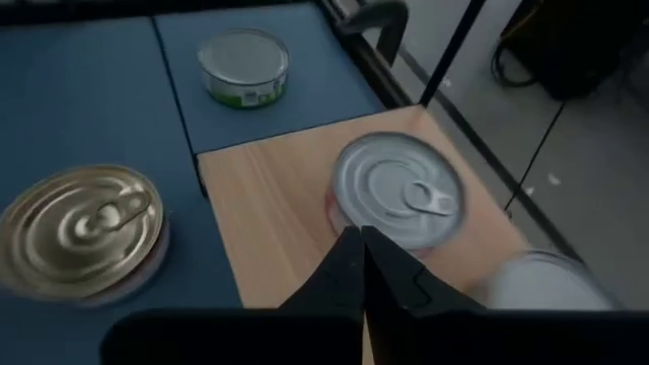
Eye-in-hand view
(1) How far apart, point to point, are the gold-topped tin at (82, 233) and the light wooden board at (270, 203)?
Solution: Approximately 11.3 centimeters
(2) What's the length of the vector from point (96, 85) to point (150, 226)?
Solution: Approximately 19.4 centimeters
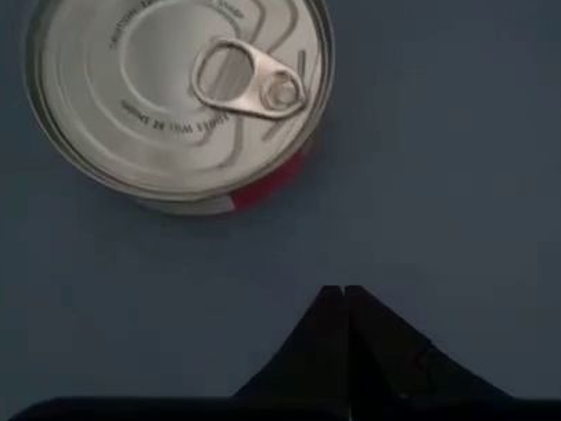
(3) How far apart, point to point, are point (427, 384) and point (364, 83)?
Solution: Approximately 12.4 centimeters
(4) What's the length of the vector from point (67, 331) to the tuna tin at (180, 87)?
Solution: Approximately 8.5 centimeters
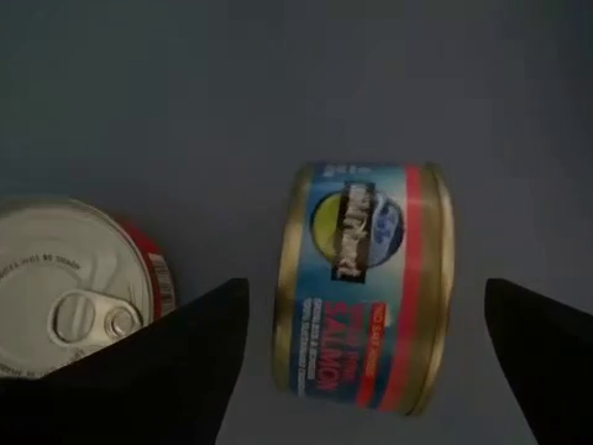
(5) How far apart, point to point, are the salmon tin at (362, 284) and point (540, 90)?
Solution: Approximately 16.6 centimeters
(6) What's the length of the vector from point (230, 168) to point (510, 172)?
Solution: Approximately 13.5 centimeters
